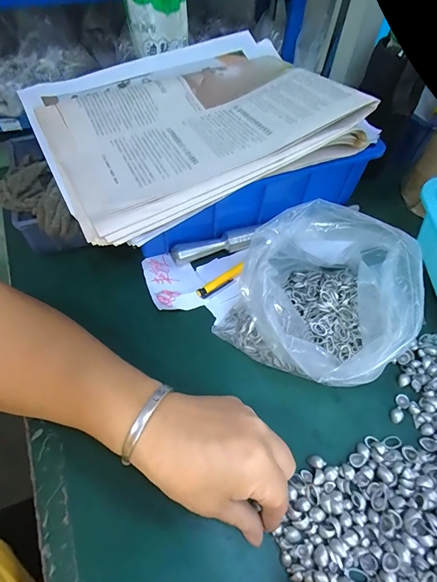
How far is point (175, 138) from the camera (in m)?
0.34
